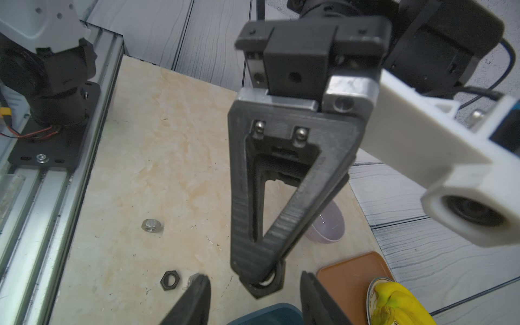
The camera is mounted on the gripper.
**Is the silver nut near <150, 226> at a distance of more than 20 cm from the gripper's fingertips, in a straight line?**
Yes

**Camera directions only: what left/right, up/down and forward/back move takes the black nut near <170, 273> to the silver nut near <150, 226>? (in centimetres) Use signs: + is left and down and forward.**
[+3.7, -6.3, +1.1]

